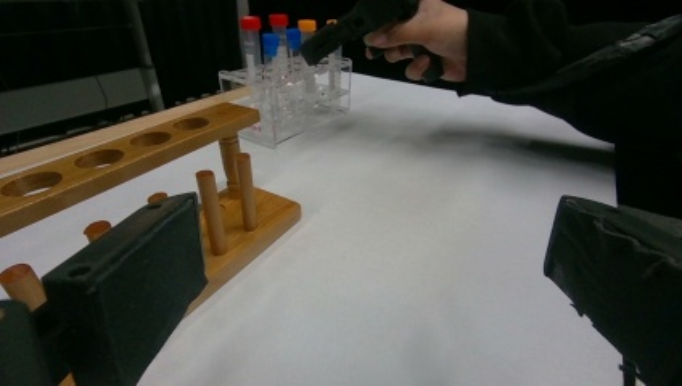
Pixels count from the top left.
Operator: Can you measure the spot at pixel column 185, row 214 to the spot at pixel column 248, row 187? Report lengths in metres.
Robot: Roughly 0.15 m
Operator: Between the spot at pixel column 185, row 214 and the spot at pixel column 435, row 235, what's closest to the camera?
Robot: The spot at pixel column 185, row 214
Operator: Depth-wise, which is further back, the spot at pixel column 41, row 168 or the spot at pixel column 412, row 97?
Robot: The spot at pixel column 412, row 97
